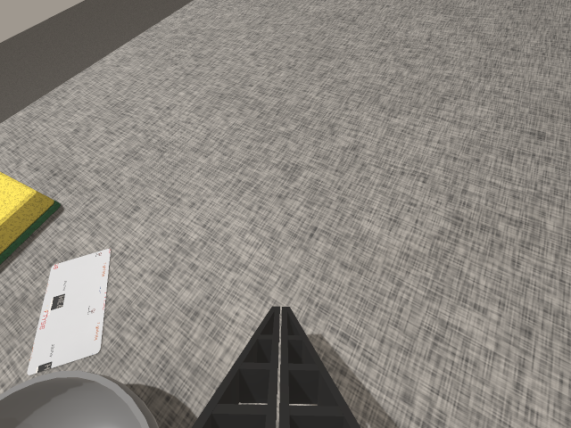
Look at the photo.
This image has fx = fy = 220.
**How far does the camera sit from the card near (71, 312)? Report lengths in cm. Digits only.**
18.0

**Tell me the distance from the viewpoint to the point at (351, 355). Report lengths in cm. Digits only.**
15.1

**Of the two, the point at (200, 191) and the point at (491, 251), which is closest to the camera?**
point at (491, 251)

**Give the depth of the point at (435, 383) relative to the camera. Report lengths in cm. Digits only.**
14.0

**Give me the depth of the point at (207, 229). Report lengths in cm. Digits only.**
20.6

**How far is the point at (332, 136) from me, looking through this camera? Report lengths in cm. Digits only.**
24.7

**What depth would a depth sensor at the camera report for the point at (92, 296)? Report lengths in cm. Digits only.**
18.5

**What's the 3D distance the point at (351, 355) to the card near (71, 312)? Report lengths in cm. Digits only.**
22.2

